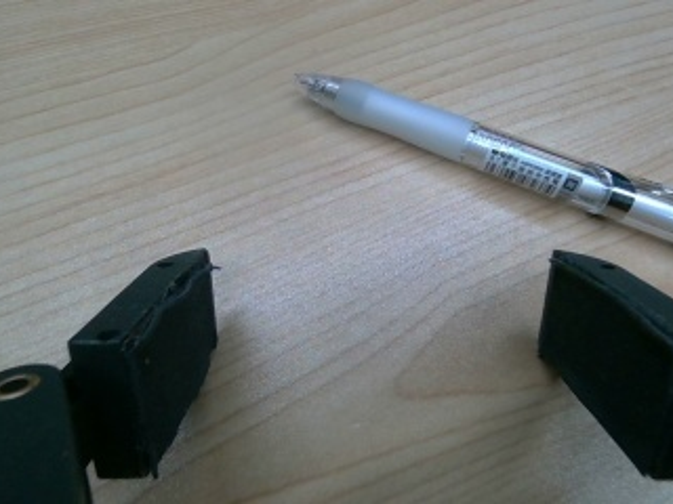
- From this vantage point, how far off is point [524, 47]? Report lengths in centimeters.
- Roughly 15.3 centimeters from the viewpoint.
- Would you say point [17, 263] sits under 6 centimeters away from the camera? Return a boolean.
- false
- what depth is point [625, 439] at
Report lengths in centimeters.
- About 7.1 centimeters.
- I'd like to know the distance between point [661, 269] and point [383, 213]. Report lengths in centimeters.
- Best guess: 7.1 centimeters.
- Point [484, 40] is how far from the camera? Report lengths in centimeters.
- The depth is 15.5 centimeters.
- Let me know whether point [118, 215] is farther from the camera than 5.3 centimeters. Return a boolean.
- true
